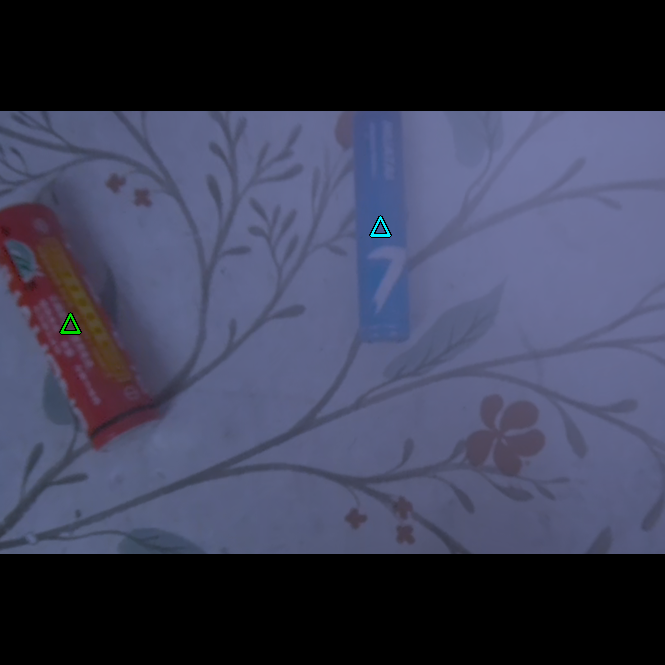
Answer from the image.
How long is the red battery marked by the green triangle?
1.8 inches
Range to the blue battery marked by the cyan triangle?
4.2 inches
